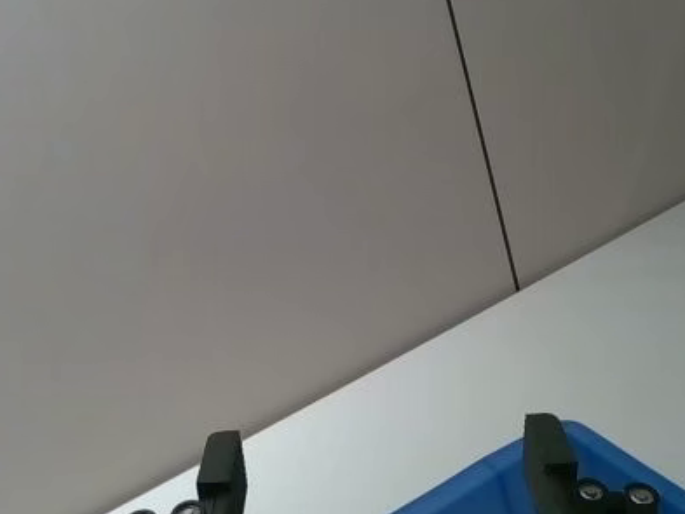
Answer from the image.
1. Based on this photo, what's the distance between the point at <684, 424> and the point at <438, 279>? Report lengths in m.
0.244 m
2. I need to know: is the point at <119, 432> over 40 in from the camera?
No
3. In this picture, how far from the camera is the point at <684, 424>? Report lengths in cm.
43.3 cm
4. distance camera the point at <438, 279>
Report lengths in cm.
62.3 cm
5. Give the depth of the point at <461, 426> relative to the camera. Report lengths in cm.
49.6 cm
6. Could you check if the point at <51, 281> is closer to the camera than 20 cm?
No
